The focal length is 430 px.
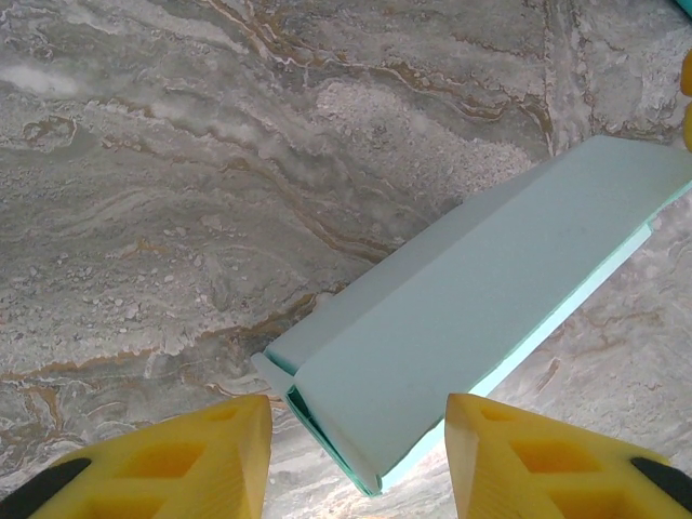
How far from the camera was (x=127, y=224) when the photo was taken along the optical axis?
0.670 ft

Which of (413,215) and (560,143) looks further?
(560,143)

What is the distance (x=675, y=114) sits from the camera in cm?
33.3

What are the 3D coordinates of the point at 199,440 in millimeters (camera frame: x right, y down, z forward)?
(-25, 30, 70)

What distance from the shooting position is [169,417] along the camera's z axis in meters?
0.199

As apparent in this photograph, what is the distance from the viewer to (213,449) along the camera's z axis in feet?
0.219

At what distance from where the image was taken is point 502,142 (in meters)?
0.279

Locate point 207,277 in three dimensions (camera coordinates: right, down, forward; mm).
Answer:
(-72, 9, 213)

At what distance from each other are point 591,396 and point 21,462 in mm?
313

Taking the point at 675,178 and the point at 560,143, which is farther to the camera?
the point at 560,143

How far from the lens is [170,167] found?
21.4 cm

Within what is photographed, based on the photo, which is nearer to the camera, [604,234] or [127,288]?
[604,234]

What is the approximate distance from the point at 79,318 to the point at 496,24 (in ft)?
1.016

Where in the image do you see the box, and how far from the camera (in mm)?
[487, 293], 126 mm

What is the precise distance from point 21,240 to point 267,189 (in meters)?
0.115

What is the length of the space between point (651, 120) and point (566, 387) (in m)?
0.219

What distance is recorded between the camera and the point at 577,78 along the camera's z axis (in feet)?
1.006

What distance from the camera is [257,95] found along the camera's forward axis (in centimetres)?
23.2
